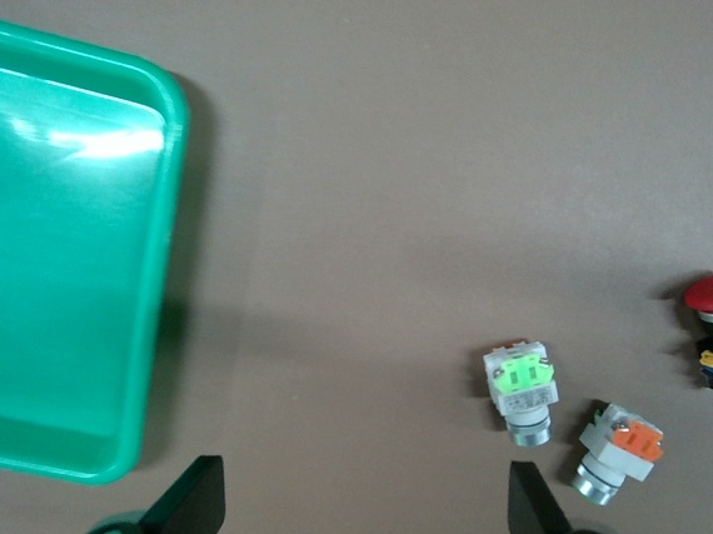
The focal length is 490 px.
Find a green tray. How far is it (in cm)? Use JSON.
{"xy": [91, 119], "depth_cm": 27.4}
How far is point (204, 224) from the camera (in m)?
0.291
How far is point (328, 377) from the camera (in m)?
0.316
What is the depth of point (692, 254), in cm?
31.0
